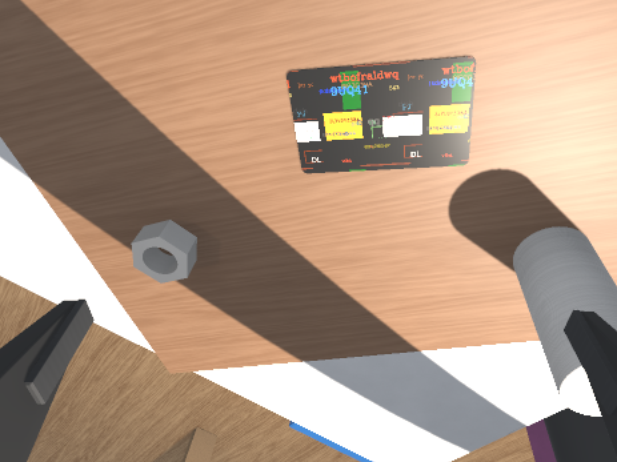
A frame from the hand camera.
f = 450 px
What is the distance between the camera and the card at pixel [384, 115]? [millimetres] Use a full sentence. Looking through the camera, the card at pixel [384, 115] is about 215 mm away.
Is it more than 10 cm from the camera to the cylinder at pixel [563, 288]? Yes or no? yes
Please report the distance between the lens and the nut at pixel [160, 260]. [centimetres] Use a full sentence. From the viewpoint of this photo, the nut at pixel [160, 260] is 28.4 cm away.
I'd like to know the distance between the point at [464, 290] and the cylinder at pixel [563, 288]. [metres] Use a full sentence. The estimated distance from the cylinder at pixel [563, 288] to the point at [464, 290] is 0.074 m.
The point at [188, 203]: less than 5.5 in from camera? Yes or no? no
